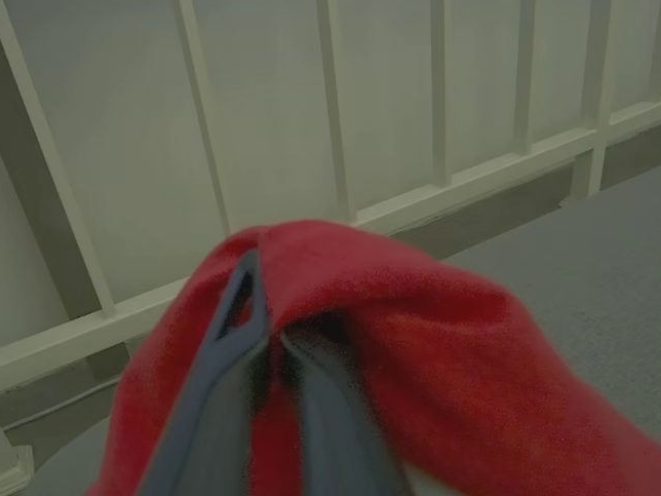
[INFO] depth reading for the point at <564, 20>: 101.0 cm
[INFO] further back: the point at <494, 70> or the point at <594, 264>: The point at <494, 70>
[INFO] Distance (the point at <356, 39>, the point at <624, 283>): 55.9 cm
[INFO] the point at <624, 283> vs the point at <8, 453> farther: The point at <8, 453>
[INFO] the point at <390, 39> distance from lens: 81.6 cm
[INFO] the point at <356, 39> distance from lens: 78.3 cm
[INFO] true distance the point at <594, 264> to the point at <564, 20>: 80.3 cm
